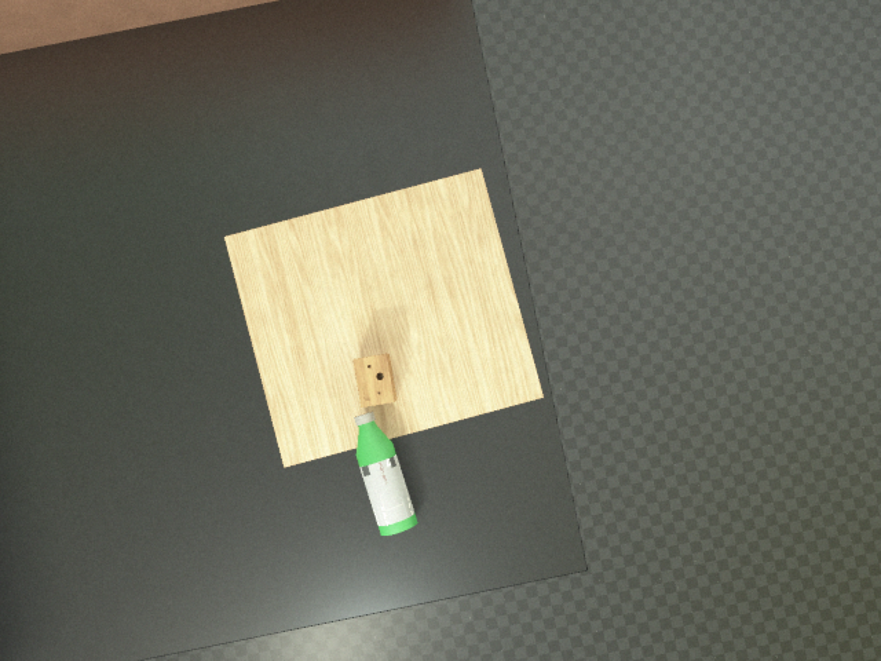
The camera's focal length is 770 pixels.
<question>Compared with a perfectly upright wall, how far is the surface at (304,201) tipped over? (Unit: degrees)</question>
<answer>90°.</answer>
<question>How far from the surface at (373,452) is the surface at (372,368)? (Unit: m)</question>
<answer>0.123 m.</answer>
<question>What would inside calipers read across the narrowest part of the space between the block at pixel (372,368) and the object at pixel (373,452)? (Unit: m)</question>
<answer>0.010 m.</answer>
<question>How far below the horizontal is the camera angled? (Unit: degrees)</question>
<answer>88°.</answer>
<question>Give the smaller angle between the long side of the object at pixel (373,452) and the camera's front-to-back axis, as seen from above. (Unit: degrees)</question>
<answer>19°.</answer>
